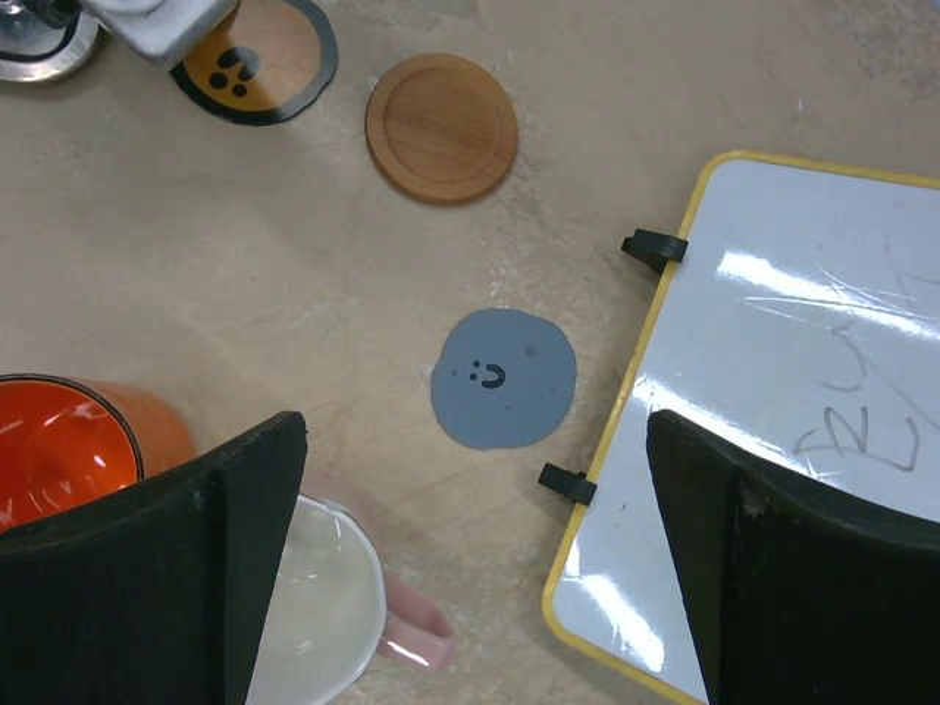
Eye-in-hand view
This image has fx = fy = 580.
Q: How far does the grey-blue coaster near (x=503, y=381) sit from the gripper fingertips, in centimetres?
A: Something like 19.1 cm.
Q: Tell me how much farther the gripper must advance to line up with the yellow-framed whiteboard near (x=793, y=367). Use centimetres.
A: Around 10.4 cm forward.
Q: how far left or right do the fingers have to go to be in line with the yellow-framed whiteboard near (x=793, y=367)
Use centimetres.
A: Just about 16.7 cm right.
